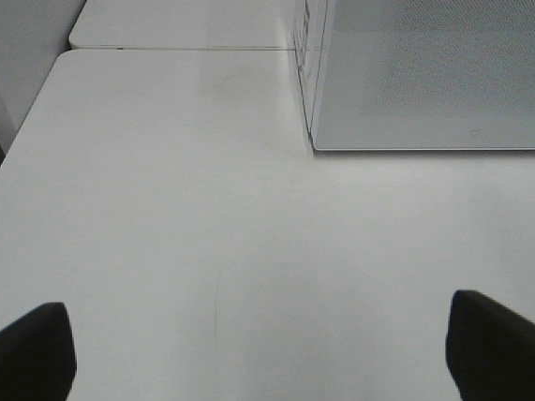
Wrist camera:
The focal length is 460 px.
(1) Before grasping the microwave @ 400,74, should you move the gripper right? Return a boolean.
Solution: true
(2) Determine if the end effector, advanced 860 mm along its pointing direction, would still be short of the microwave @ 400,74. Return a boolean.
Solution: false
